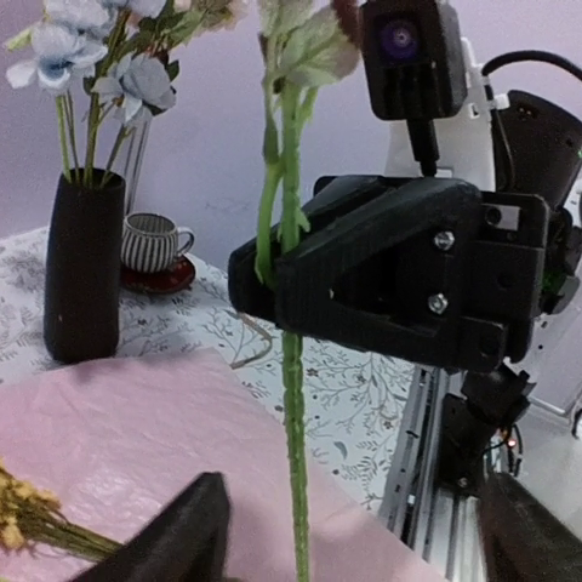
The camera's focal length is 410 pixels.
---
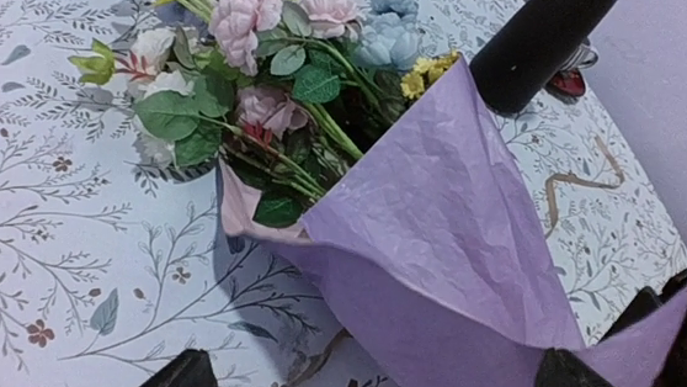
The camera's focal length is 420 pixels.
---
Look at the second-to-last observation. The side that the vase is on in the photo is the left.
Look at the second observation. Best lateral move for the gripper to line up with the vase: right.
